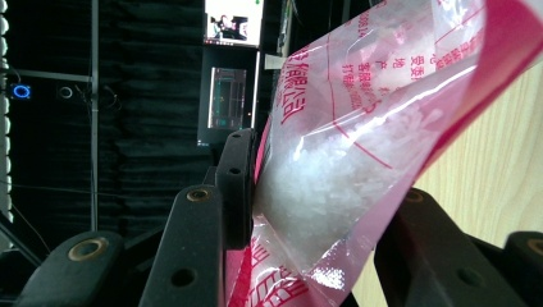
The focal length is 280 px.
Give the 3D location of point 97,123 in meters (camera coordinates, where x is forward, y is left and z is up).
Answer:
(2.072, 1.300, 0.227)

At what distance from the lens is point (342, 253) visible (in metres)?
0.07

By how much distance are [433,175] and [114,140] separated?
224.8cm

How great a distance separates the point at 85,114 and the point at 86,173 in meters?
0.46

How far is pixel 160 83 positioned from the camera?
6.609 feet

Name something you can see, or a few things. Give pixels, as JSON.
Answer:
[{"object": "bag", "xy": [359, 154]}]

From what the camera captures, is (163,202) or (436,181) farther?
(163,202)

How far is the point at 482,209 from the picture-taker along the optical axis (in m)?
0.26

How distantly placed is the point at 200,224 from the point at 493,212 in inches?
11.11

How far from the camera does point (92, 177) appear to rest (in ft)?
7.02

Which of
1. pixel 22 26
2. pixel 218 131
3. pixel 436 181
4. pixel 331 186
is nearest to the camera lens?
pixel 331 186

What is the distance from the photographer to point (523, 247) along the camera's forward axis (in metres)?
0.06

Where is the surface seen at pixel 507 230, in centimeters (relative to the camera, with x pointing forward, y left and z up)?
(23.1, -19.8, -6.5)

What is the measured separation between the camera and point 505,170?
0.777 ft

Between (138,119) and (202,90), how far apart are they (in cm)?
69.4

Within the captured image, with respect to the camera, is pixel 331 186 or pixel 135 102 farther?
pixel 135 102

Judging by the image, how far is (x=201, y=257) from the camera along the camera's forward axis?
0.06m

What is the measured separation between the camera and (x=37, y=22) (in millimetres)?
1901
